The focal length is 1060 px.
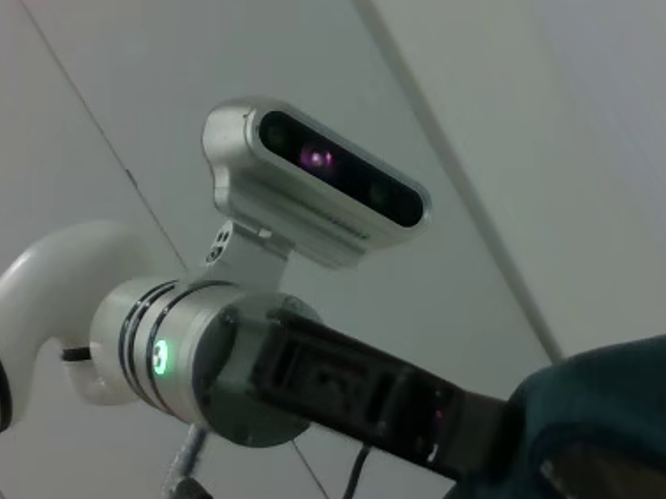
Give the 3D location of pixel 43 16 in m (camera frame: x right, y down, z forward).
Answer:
(-0.329, -0.264, 1.255)

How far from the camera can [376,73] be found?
4.231 feet

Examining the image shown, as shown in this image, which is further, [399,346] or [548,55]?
[399,346]

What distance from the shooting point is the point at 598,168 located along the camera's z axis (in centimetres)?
93.9

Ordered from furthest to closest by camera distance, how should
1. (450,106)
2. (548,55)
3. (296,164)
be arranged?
1. (450,106)
2. (548,55)
3. (296,164)

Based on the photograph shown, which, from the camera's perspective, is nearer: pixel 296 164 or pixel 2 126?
pixel 296 164

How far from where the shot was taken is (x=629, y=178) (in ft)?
2.937

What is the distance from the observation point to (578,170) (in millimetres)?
978

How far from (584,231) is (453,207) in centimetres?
28.7

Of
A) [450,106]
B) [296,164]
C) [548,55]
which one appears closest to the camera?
[296,164]

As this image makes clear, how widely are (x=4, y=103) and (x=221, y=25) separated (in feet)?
0.865

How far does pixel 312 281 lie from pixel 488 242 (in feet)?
0.736

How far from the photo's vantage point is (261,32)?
1.276 metres

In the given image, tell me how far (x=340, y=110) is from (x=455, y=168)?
15.5 centimetres

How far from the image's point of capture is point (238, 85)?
128.0cm

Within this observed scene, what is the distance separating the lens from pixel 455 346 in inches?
52.73

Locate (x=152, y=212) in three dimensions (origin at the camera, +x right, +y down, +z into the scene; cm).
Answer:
(-21.5, -4.4, 128.5)

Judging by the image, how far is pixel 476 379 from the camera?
134.6 centimetres

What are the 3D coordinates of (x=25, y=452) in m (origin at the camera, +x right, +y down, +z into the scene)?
(-0.372, 0.246, 1.299)

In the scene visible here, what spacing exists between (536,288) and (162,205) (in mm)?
459

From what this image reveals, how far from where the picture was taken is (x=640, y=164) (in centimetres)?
86.3

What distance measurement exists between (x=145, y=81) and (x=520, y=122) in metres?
0.468
